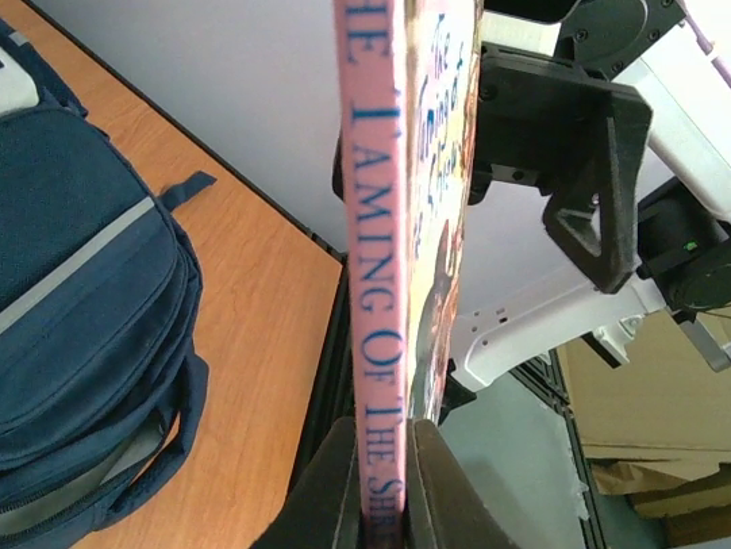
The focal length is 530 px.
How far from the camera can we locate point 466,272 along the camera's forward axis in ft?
2.806

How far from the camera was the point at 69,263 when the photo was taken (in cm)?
35.8

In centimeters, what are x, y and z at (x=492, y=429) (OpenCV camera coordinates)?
(19.5, 23.7, 80.8)

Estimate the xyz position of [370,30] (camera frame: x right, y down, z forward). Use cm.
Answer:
(0.0, -2.0, 4.3)

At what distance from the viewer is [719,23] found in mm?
586

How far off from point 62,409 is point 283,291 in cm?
32.1

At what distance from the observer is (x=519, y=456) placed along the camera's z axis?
824mm

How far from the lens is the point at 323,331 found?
0.650 m

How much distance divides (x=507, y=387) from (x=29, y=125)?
2.618 ft

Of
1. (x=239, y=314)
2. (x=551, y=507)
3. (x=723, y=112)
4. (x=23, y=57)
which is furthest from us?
(x=551, y=507)

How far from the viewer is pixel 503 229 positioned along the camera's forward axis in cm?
80.4

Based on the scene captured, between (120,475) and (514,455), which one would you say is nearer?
(120,475)

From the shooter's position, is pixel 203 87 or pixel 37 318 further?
pixel 203 87

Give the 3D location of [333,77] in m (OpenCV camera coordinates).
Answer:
(-0.042, -0.259, 0.690)

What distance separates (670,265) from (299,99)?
19.85 inches

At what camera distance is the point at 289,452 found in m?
0.511

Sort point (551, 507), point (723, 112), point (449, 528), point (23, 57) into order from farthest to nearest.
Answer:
1. point (551, 507)
2. point (23, 57)
3. point (723, 112)
4. point (449, 528)

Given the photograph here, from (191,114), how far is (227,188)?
14.3 cm

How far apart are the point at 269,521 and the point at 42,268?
0.894 feet

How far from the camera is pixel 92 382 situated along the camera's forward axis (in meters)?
0.356

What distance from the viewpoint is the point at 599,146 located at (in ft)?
0.661

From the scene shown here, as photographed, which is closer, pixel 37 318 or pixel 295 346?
pixel 37 318

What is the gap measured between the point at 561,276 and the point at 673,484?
3.099m
